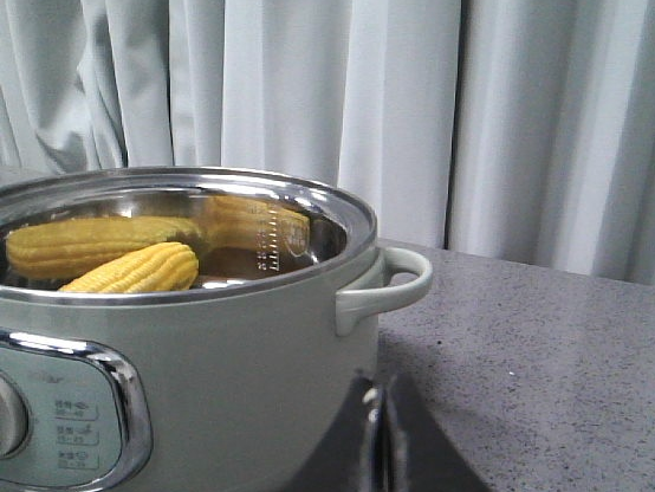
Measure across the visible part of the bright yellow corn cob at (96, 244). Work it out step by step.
True size ≈ 12.6 cm
Opposite edges: (9, 259), (197, 227)
Size in the image = √((197 − 9)² + (259 − 227)²) = 191 px
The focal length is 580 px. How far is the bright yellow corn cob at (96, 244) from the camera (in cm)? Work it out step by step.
Distance from the camera = focal length × true size ÷ size in the image = 580 × 12.6 ÷ 191 = 38.3 cm
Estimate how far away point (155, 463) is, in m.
0.252
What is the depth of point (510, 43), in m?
0.618
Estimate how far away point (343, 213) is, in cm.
38.3
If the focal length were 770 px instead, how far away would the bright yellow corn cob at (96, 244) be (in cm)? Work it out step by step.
Distance from the camera = focal length × true size ÷ size in the image = 770 × 12.6 ÷ 191 = 50.8 cm
